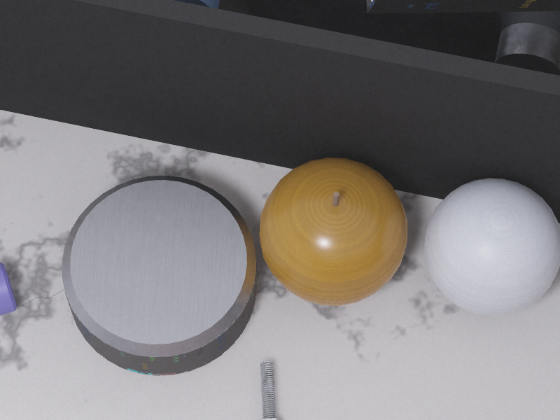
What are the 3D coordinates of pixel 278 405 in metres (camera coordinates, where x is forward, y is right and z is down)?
(0.744, -0.001, 0.086)

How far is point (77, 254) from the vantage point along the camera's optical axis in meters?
0.735

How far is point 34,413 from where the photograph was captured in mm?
742

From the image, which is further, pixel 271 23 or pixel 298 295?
pixel 298 295

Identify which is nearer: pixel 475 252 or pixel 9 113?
pixel 475 252

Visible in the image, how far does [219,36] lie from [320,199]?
0.084 m

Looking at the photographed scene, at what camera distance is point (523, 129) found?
704mm

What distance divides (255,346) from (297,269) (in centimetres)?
5.3

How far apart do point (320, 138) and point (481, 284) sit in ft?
0.328

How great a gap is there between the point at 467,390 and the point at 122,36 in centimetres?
21.7

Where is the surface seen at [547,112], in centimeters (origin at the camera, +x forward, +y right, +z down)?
(68.5, 10.8, -4.0)

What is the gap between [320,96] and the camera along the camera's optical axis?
2.350 feet

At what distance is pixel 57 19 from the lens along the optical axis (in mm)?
706

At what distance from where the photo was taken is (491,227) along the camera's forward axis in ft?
2.339

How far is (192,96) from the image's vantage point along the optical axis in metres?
0.743

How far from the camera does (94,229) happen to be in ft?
2.425

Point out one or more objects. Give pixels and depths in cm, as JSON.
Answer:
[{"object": "ball", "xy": [493, 246], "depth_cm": 71.2}, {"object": "can", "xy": [160, 275], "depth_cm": 73.1}]
